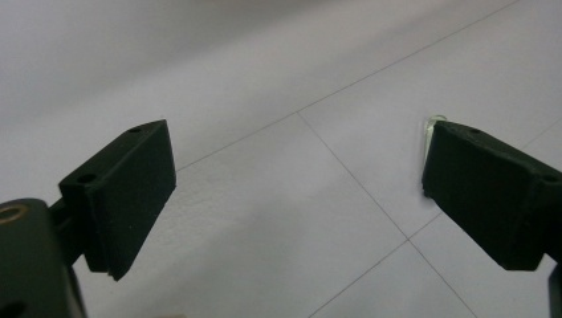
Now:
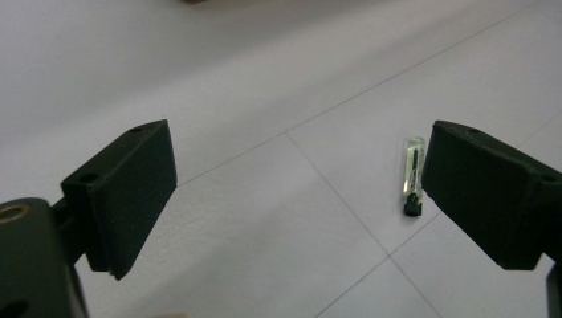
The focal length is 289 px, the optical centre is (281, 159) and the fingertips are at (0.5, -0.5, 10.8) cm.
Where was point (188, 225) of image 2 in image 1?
[196, 206]
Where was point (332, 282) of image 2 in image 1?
[346, 266]
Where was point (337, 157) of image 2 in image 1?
[351, 136]
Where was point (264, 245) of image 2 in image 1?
[274, 227]
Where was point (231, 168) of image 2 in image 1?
[240, 148]
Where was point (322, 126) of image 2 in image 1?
[336, 105]
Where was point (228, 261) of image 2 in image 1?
[237, 243]
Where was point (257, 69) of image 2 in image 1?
[266, 49]
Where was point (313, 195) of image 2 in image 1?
[326, 176]
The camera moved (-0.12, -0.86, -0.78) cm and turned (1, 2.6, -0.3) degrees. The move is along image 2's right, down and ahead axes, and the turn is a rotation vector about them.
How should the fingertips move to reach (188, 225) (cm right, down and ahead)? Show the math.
Match in image 1: (196, 206)
Lens distortion: small
Without the rotation = (196, 206) rotated by (-1, -2.6, 0.3) degrees = (181, 211)
Disparity in y = 211 - 225 = -14 px
Pixels from centre = 211 - 159 = 52 px
Depth = (focal length · move down - pixels from centre · move ahead) / disparity = (289 · (-0.86) - 52 · (-0.78)) / (-14) = (-248.54 - (-40.56)) / (-14) = -207.98 / (-14) = 14.9 cm
Right of the camera = (x - centre x) · depth / focal length = (188 - 281) · 14.9 / 289 = -4.8 cm
Down from the camera = (y - centre y) · depth / focal length = (225 - 159) · 14.9 / 289 = 3.4 cm
Offset = (right, down, depth) - fingertips = (-4.8, 3.4, 14.9) - (0.5, -0.5, 10.8) = (-5.3, 3.9, 4.1) cm
Is that point where the fingertips would close? no
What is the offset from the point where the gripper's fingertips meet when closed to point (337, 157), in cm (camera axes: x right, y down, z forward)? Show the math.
Match in image 1: (351, 136)
Lens distortion: small
Without the rotation = (351, 136) rotated by (-1, -2.6, 0.3) degrees = (337, 142)
Disparity in y = 142 - 157 = -15 px
Pixels from centre = 142 - 159 = -17 px
Depth = (focal length · move down - pixels from centre · move ahead) / disparity = (289 · (-0.86) - (-17) · (-0.78)) / (-15) = (-248.54 - 13.26) / (-15) = -261.8 / (-15) = 17.5 cm
Right of the camera = (x - centre x) · depth / focal length = (337 - 281) · 17.5 / 289 = 3.4 cm
Down from the camera = (y - centre y) · depth / focal length = (157 - 159) · 17.5 / 289 = -0.1 cm
Offset = (right, down, depth) - fingertips = (3.4, -0.1, 17.5) - (0.5, -0.5, 10.8) = (2.9, 0.4, 6.7) cm
Is that point where the fingertips would close? no
